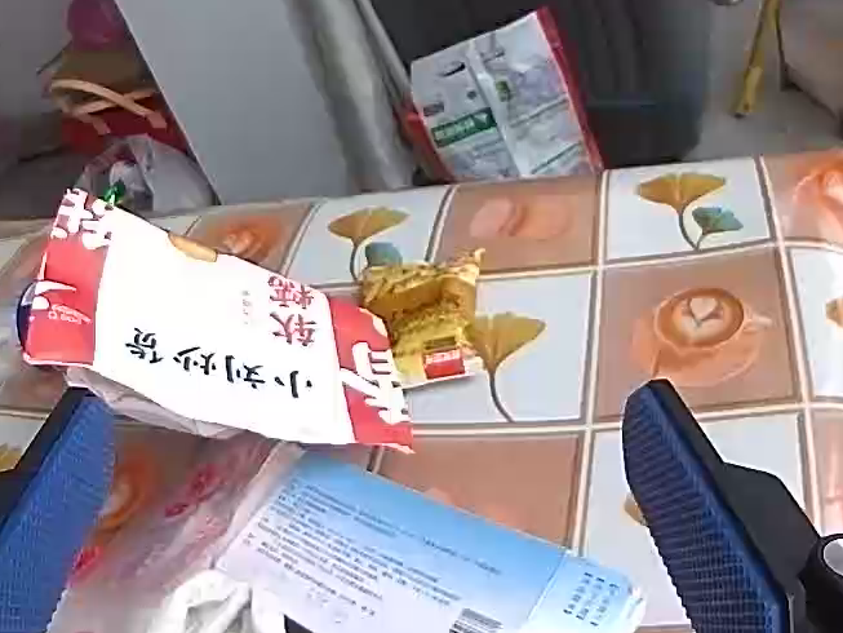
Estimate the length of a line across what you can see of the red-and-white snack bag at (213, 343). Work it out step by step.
True size: about 16.3 cm
Opposite edges: (38, 272), (409, 423)
Apparent size = sqrt((409 - 38)^2 + (423 - 272)^2) = 401 px
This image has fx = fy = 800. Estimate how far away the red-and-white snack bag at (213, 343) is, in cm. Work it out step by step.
Distance from the camera = focal length * true size / apparent size = 800 * 16.3 / 401 = 32.5 cm
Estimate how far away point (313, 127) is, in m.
1.234
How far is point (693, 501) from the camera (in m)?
0.087
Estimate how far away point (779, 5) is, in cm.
117.5
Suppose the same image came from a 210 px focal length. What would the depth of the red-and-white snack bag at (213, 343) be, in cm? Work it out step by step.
Distance from the camera = focal length * true size / apparent size = 210 * 16.3 / 401 = 8.5 cm
